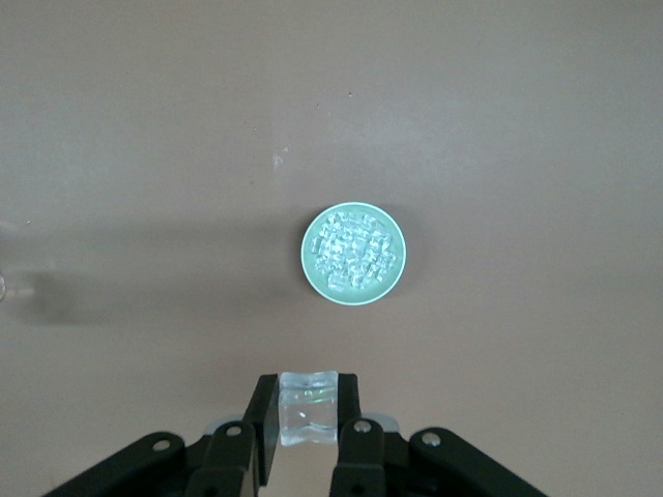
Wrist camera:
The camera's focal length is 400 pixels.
[request] what depth is pixel [538, 301] at
Answer in cm. Number only.
[reply] 57.8
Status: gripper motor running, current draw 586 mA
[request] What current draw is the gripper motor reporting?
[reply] The gripper motor is reporting a current draw of 586 mA.
[request] Farther one, pixel [418, 455] or the bowl @ [309, 249]?
[reply] bowl @ [309, 249]
[request] Guess how far pixel [325, 422] is from the lens. Answer in cm. Number only.
[reply] 15.3
[request] How far is pixel [534, 211] from me, looking through this camera? Answer in cm. Number only.
[reply] 55.6
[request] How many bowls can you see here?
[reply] There is one bowl.
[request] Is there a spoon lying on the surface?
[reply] No, there's no spoon.
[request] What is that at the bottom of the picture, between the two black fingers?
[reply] A clear, block-shaped object
